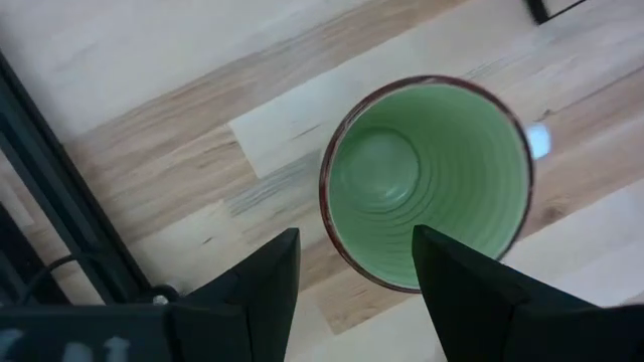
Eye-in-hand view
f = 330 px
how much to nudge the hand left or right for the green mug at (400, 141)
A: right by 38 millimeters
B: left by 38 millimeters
A
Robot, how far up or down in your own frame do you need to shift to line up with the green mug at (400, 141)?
Up by 9 millimeters.
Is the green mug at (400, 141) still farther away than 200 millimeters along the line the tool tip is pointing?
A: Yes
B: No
B
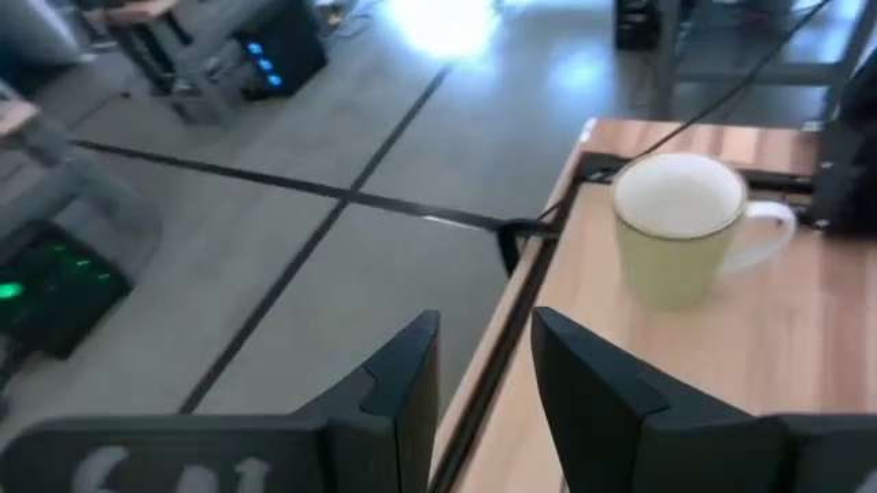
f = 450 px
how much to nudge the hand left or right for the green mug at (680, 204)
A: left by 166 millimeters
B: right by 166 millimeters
B
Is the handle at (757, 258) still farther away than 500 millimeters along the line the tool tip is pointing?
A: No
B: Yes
A
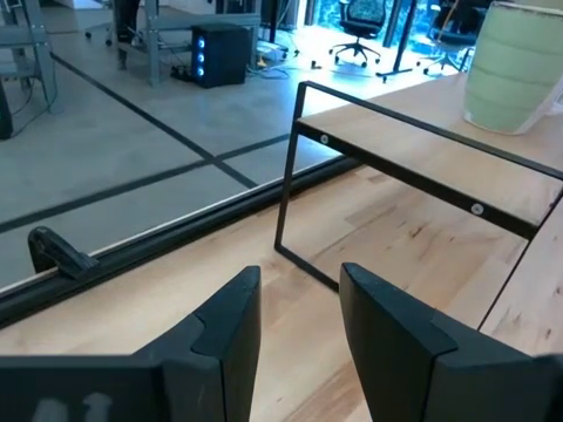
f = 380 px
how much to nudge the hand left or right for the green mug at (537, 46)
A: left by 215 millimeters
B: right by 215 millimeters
B
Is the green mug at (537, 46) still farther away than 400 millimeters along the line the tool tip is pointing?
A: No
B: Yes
A
